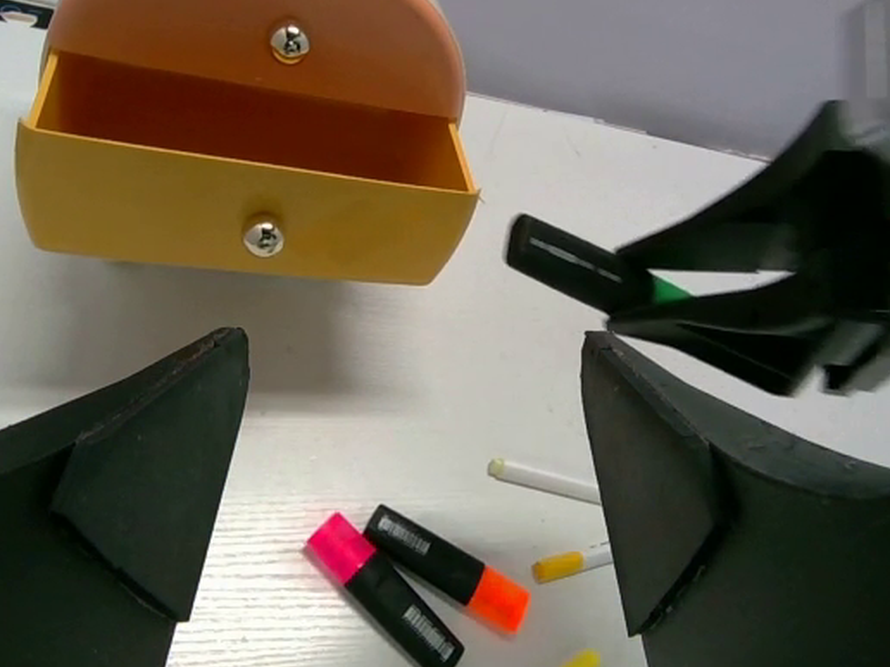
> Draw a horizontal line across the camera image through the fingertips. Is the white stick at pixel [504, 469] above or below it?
below
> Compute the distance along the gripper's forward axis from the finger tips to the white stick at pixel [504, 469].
10.4 centimeters
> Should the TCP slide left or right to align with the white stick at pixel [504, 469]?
right
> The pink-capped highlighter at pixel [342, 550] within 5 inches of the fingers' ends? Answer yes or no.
no
